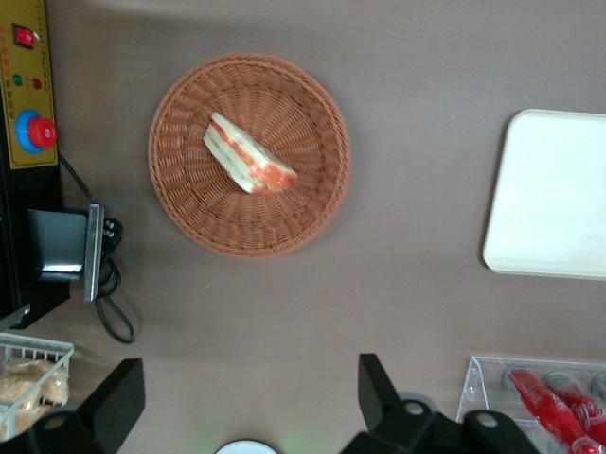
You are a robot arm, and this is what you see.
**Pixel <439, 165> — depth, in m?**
0.595 meters

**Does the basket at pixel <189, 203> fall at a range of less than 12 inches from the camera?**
no

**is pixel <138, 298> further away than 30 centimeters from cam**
yes

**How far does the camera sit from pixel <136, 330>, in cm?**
66.4 centimeters

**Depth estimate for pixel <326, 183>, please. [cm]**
57.1 centimeters

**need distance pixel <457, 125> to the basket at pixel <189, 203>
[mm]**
441 millimeters

